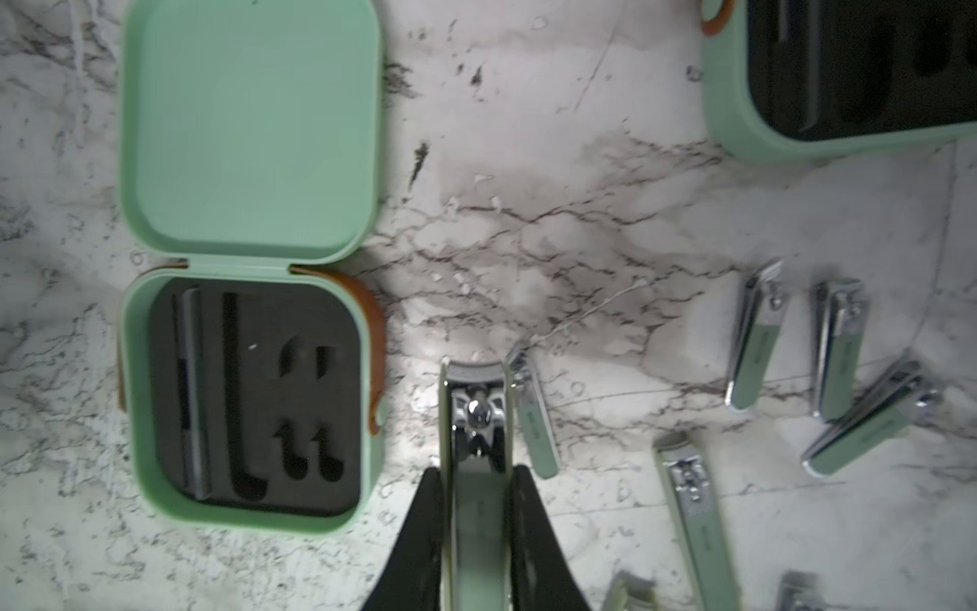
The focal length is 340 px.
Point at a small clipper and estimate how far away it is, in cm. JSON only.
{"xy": [765, 298], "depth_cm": 13.3}
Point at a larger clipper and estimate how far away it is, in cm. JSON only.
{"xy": [839, 296], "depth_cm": 13.2}
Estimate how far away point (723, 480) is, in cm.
15.4
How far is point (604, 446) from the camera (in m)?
0.15
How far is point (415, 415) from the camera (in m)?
0.16
